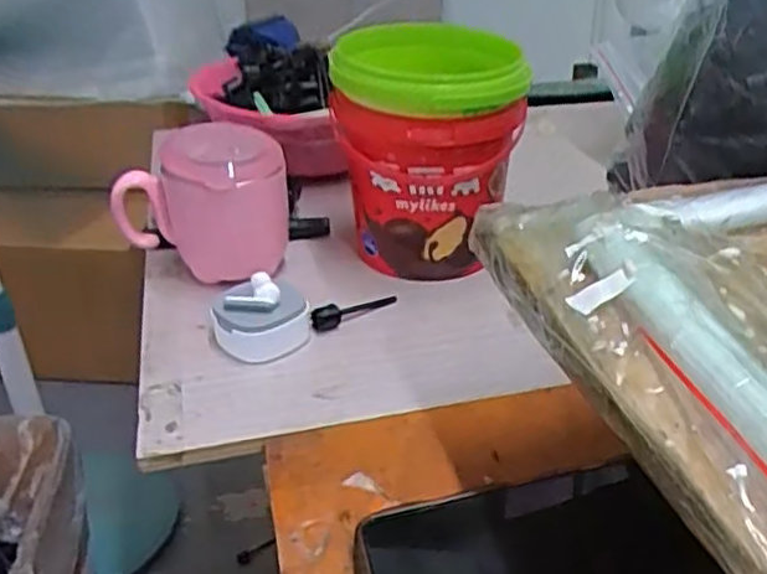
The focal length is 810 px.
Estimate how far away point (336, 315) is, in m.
0.54
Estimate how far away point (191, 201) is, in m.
0.53
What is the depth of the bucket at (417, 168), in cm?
60.8
